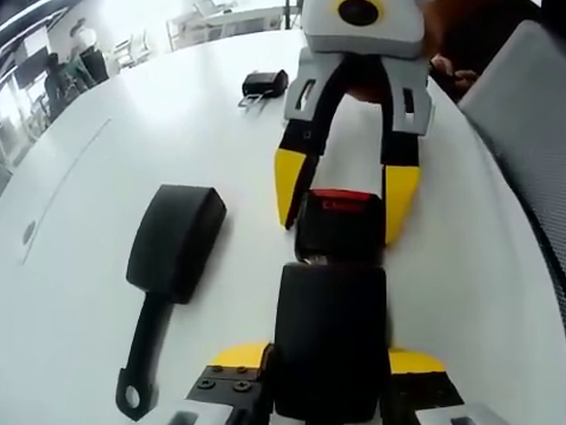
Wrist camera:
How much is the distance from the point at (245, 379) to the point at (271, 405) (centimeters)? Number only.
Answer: 2.0
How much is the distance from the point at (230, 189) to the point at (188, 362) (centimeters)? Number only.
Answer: 12.8
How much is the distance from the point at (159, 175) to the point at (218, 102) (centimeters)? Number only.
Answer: 13.4
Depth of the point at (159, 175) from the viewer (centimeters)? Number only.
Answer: 22.4
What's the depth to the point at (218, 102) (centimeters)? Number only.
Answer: 30.1
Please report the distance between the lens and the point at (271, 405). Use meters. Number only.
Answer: 0.079
